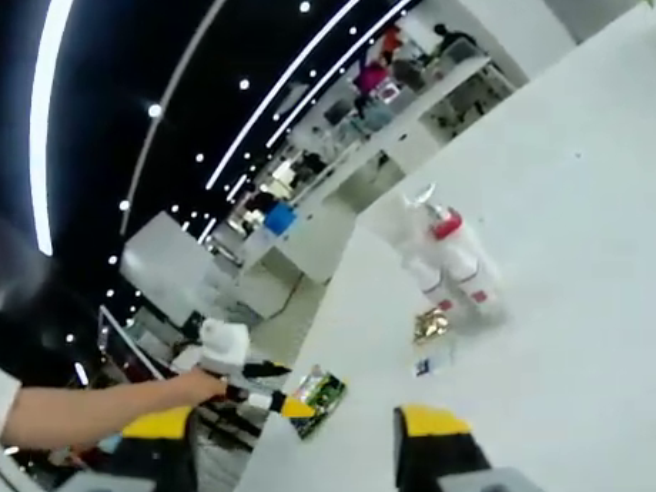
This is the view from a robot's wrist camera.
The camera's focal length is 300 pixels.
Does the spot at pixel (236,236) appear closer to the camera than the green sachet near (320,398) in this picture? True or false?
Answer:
false
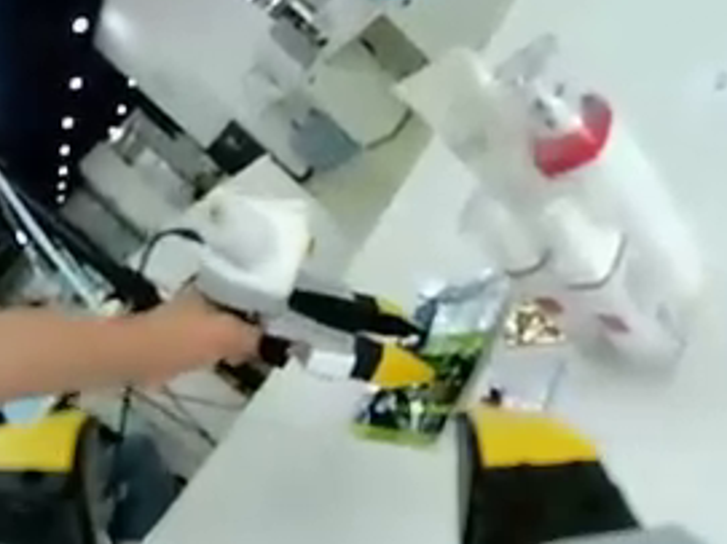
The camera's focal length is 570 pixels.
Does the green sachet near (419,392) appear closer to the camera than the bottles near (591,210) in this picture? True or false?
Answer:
false
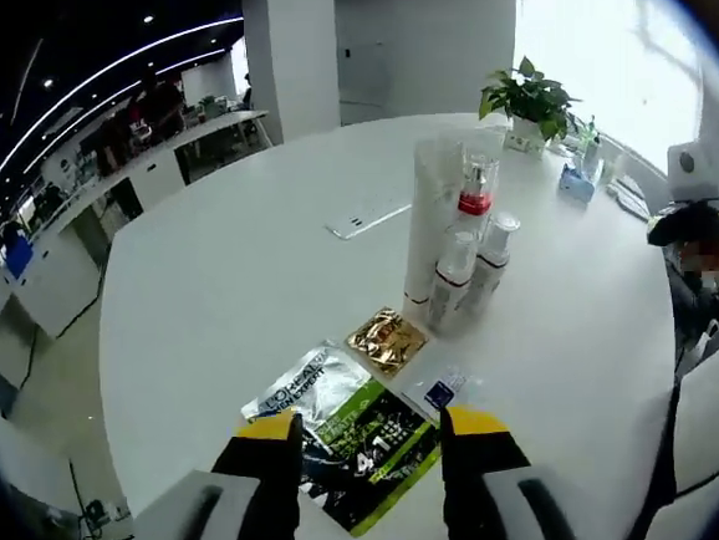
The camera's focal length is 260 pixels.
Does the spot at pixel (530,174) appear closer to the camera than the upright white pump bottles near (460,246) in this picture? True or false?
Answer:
false
